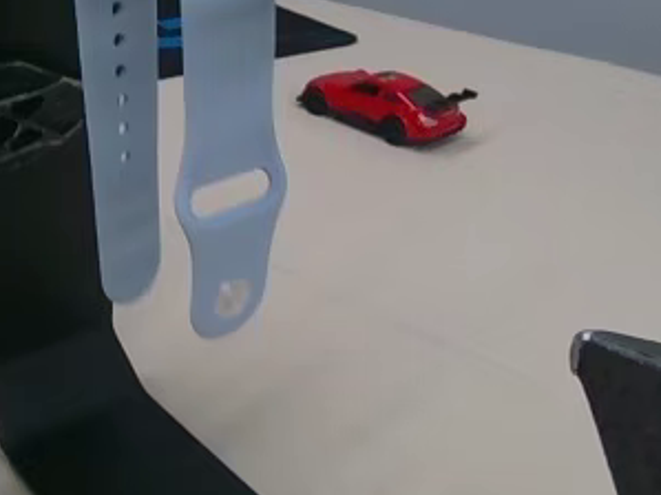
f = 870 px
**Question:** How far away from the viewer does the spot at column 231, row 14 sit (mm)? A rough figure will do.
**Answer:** 184 millimetres

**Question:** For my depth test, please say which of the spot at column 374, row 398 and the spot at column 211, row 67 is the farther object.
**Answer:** the spot at column 374, row 398

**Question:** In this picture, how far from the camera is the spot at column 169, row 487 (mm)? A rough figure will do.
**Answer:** 251 millimetres

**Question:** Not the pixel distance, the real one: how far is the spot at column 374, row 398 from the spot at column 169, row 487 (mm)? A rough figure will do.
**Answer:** 83 millimetres

